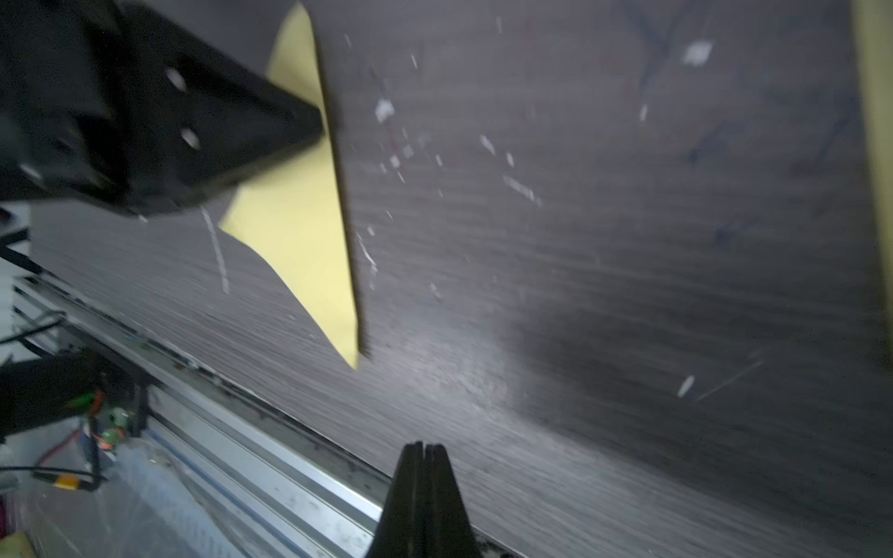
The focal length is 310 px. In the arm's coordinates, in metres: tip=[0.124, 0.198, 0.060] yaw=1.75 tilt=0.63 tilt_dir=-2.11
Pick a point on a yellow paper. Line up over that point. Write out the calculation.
Yellow paper: at (283, 215)
Spot straight below the gripper: (493, 390)
Offset right in the picture ~ -0.137 m
Offset up in the picture ~ 0.082 m
Picture right, in the arm's axes = (cos(yaw), sin(yaw)) = (cos(1.75), sin(1.75)) = (-0.178, 0.984)
Picture up, in the arm's axes = (-sin(yaw), cos(yaw)) = (-0.984, -0.178)
Move = offset right * picture right + offset up * picture up = -0.137 * (-0.178, 0.984) + 0.082 * (-0.984, -0.178) = (-0.056, -0.149) m
Target = tip + move = (0.124, 0.198) + (-0.056, -0.149) = (0.068, 0.049) m
Distance to move = sqrt((-0.056)**2 + (-0.149)**2) = 0.159 m
Lined up already (within 0.02 m)? 0.159 >= 0.02, so no
